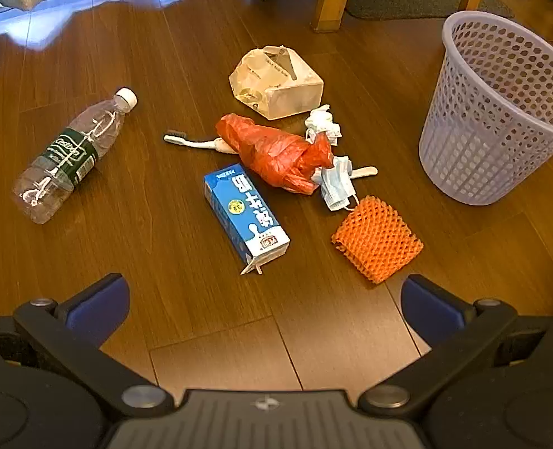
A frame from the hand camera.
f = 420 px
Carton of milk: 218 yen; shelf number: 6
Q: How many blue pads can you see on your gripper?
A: There are two blue pads on the gripper.
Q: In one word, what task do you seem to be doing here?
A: Tidying
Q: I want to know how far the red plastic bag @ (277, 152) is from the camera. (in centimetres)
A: Maybe 48.9 cm.
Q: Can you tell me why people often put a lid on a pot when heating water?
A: A lid keeps the heat in, so the water boils sooner.
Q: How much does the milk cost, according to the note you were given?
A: 218 yen
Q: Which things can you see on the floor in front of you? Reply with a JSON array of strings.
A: ["plastic bottle", "blue carton", "toothbrush", "crumpled red-orange plastic bag", "crumpled paper bag", "crumpled white face mask", "orange netting", "basket with holes", "dark mat"]
